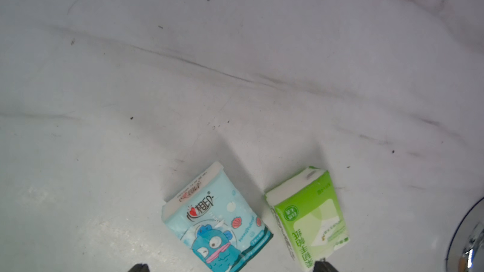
Query: Gripper pointing at the blue pack with under 0.028m of offset from its axis? Reply YES or NO.
Result: YES.
Query: Which way should I jog the tool to line it up with the green packet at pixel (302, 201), left or right?
Result: Right.
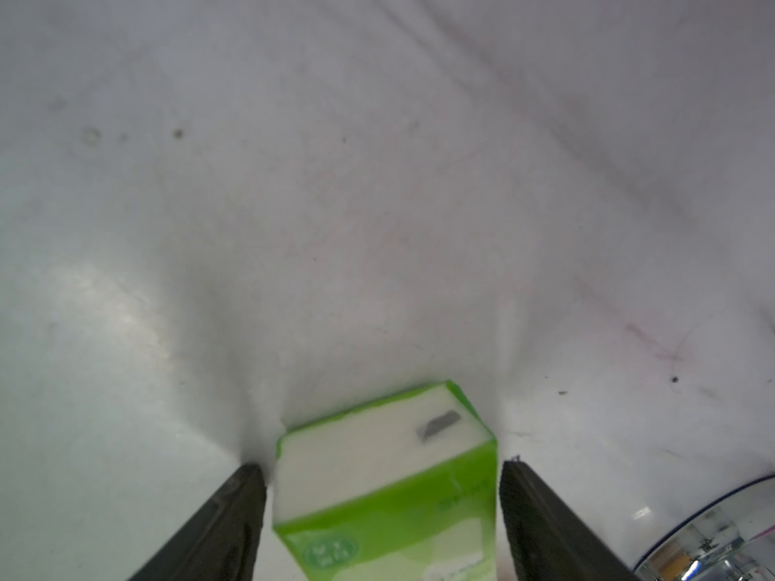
Query: Which way should I jog the tool to line it up with the light green packet, left or right?
Result: Right.
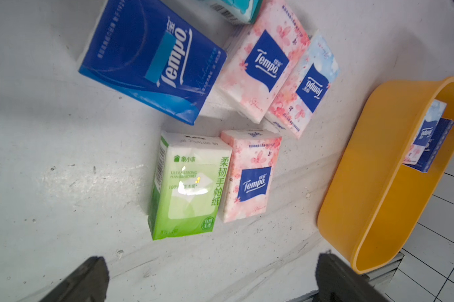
Query: Which way should I jog the tool to line it up with the yellow box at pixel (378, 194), left or right?
Result: Right.
